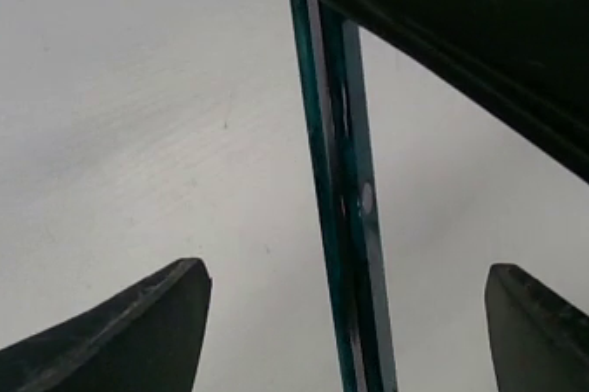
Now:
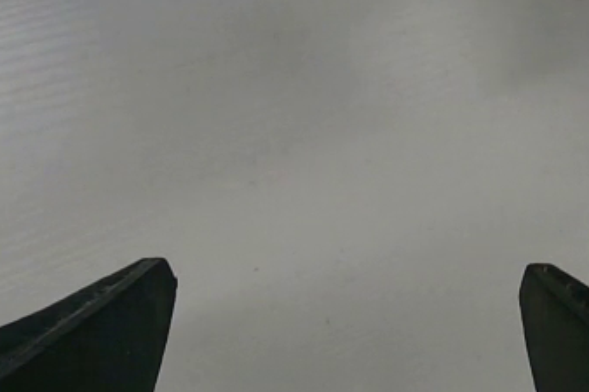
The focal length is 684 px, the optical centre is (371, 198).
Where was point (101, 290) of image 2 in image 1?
on the gripper
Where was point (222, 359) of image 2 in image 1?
out of view
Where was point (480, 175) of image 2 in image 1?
hidden
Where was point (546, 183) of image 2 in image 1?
hidden
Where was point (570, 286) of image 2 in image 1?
on the gripper
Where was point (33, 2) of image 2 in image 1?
out of view
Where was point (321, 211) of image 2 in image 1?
out of view
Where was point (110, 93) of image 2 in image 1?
out of view
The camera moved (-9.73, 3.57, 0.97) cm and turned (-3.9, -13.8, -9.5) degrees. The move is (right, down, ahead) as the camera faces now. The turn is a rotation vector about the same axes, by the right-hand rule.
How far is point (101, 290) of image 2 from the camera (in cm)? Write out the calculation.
Same point in image 1: it moves with the camera, so can't triangulate
Depth by eye ≈ 12.2 cm
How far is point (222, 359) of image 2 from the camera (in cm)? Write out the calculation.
Same point in image 1: out of view, so can't triangulate
Depth by eye ≈ 27.2 cm
